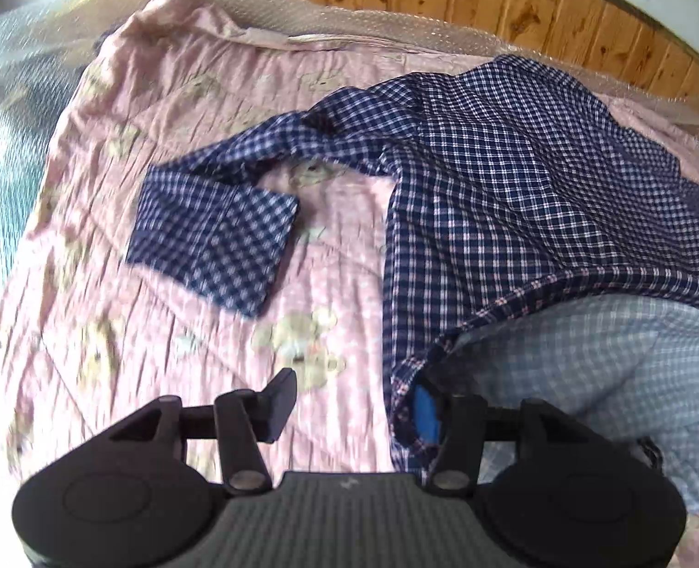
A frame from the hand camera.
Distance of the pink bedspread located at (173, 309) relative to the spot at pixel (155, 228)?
Around 7 cm.
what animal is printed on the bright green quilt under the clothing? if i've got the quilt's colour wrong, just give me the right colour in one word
pink
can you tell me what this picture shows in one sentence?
a black two-fingered gripper is at the edge of a dark blue checked shirt spread out on a pink quilt with cartoon bears on it.
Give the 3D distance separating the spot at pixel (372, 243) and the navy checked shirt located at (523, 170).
Around 17 cm, point to point.
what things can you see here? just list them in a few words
checked shirt, pink quilt, wood planks, black gripper
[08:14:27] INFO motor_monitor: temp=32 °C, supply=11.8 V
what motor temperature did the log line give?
32 °C
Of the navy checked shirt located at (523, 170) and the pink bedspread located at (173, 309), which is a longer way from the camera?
the navy checked shirt
